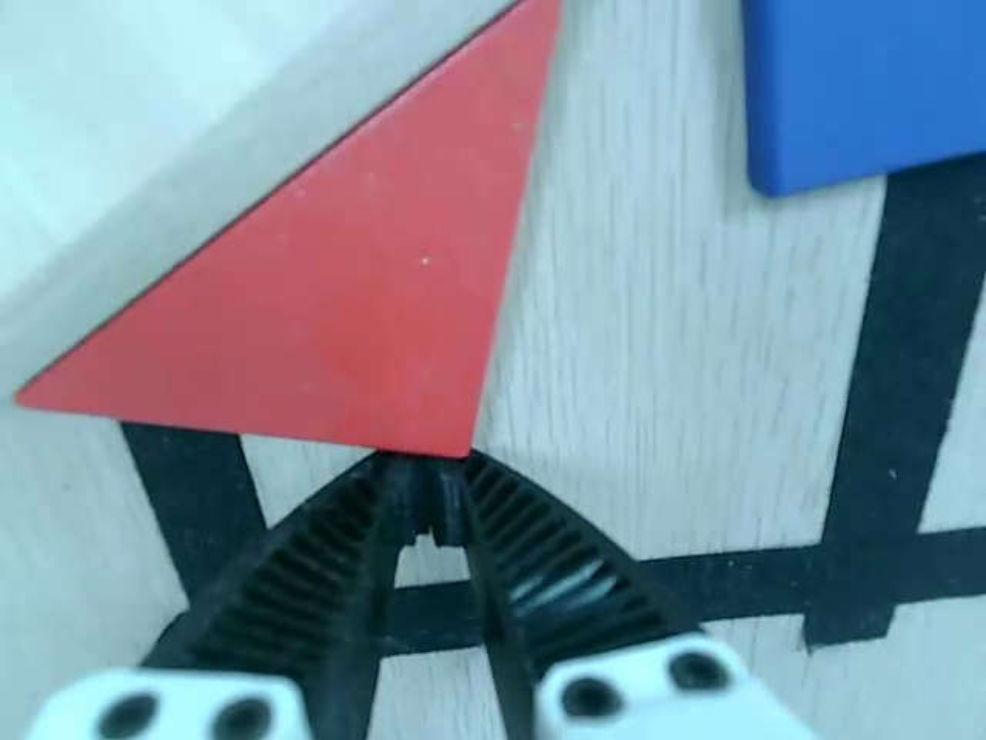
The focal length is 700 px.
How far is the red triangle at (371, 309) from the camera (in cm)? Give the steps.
True span ≈ 4.9 cm
Edges: (279, 190), (471, 437)
Span in the image = √((471 - 279)² + (437 - 190)²) = 313 px
Depth = focal length × true span / span in the image = 700 × 4.9 / 313 = 11.0 cm
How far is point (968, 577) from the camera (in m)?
0.138
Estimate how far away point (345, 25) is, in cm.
9.0
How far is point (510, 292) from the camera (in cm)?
10.7
